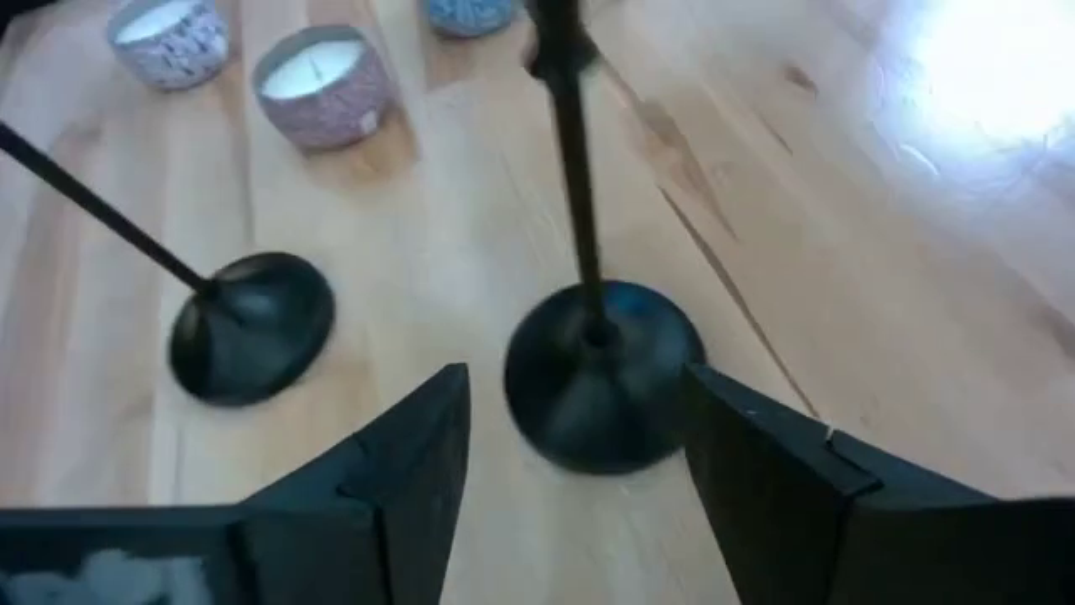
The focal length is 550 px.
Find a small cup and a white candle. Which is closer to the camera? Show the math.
Small cup: at (165, 32), depth: about 30.7 cm
White candle: at (323, 61), depth: about 26.0 cm
Comparison: 26.0 < 30.7
Closer to the camera: white candle
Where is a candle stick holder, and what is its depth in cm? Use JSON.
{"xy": [602, 347], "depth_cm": 17.8}
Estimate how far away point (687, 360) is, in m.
0.180
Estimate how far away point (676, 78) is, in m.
0.262
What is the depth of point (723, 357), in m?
0.186
